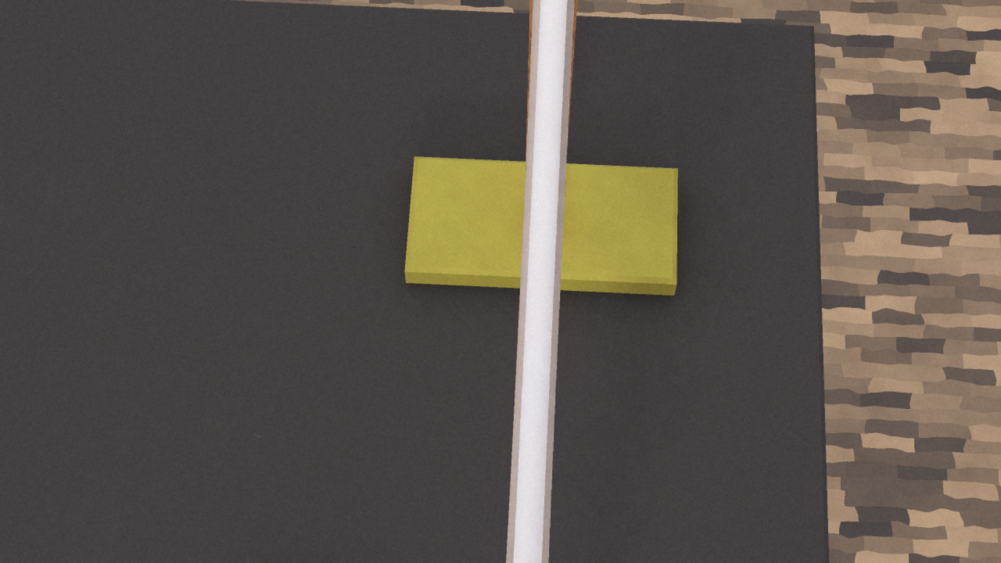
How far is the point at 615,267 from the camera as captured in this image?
733 mm

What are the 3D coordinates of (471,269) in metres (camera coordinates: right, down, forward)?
(-0.012, -0.005, 0.733)

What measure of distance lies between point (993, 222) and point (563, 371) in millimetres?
992

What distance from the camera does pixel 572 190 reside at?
749mm

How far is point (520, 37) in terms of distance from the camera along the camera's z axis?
799mm

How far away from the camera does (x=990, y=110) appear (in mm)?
1669

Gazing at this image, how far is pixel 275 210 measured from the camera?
0.761 m

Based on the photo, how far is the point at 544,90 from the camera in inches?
16.54

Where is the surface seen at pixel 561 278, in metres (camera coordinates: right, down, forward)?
(0.026, -0.001, 0.733)

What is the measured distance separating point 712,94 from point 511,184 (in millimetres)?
107

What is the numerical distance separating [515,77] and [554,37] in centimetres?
37.2

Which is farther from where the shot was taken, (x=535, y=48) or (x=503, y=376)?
(x=503, y=376)

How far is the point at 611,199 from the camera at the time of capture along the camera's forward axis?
0.747 m

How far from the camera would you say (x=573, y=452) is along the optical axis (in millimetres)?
714

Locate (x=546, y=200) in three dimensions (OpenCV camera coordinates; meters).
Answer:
(0.011, -0.019, 0.419)

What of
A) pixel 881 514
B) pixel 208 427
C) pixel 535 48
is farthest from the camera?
pixel 881 514

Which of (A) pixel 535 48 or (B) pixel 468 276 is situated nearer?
(A) pixel 535 48

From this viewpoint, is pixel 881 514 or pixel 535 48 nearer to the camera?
pixel 535 48

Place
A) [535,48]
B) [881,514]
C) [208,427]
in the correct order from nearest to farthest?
[535,48] < [208,427] < [881,514]

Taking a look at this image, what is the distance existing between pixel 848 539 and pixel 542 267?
113.2 cm

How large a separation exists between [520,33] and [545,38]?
38.4 centimetres

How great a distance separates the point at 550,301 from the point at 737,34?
1.356 feet

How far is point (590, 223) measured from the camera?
0.742 metres
